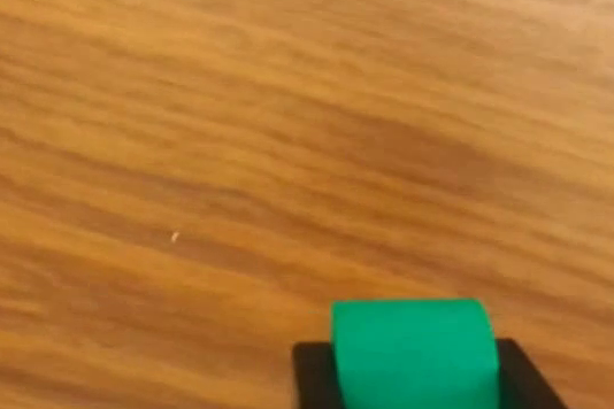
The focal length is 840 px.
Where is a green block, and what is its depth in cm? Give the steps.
Location: (415, 386)
Endpoints: (340, 388), (498, 385)
Size in the image = √((498 - 340)² + (388 - 385)²) = 158 px
Real size ≈ 2.9 cm
Depth = focal length · real size / size in the image = 840 · 2.9 / 158 = 15.4 cm
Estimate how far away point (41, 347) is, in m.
0.226
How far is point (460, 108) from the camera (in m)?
0.204
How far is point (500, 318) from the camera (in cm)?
21.3
